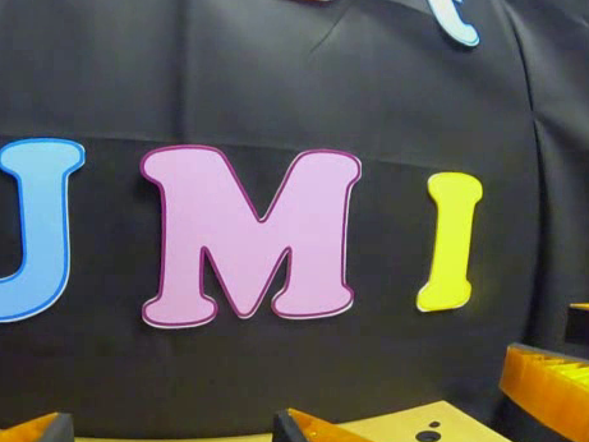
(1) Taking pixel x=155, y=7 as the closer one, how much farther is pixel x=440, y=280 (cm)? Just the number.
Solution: 21.7
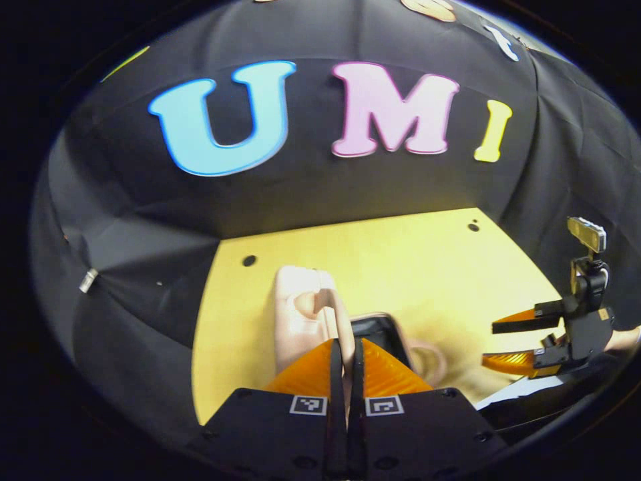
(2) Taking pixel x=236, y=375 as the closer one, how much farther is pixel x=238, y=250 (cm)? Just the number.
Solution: 28.1
